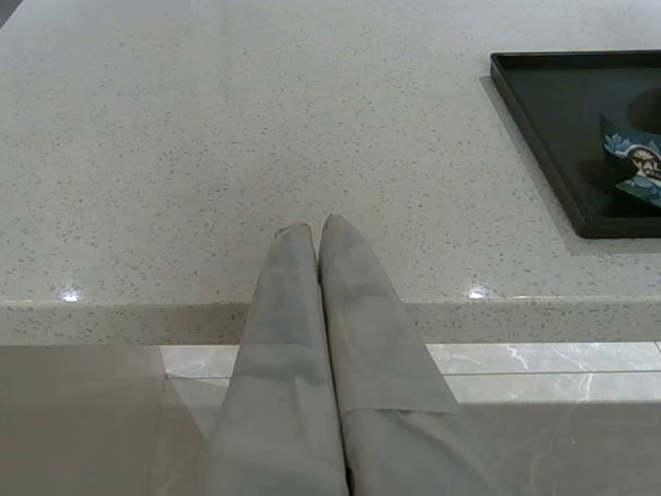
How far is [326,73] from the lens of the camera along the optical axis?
0.590 metres

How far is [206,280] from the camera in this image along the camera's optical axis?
36.6 centimetres

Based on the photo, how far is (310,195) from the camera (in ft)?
1.451

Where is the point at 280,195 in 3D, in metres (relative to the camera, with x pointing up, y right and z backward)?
(0.036, -0.035, -0.440)

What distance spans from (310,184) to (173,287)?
0.138 meters

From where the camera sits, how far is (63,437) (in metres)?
0.645

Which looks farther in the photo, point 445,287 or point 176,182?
point 176,182

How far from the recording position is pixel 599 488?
3.914 ft

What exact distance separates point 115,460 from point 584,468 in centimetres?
85.5

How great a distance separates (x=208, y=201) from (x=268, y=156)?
0.234ft

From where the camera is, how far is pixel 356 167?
472mm

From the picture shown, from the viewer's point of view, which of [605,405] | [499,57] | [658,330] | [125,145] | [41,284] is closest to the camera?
[41,284]

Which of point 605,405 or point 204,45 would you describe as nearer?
point 204,45

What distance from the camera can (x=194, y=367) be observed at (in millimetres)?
1245

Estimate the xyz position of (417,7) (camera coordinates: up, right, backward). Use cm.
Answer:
(26.1, 9.2, -71.5)

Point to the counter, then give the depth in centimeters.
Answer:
(181,117), 51.3 centimeters

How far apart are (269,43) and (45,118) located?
0.789ft

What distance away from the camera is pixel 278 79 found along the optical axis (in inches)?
22.66
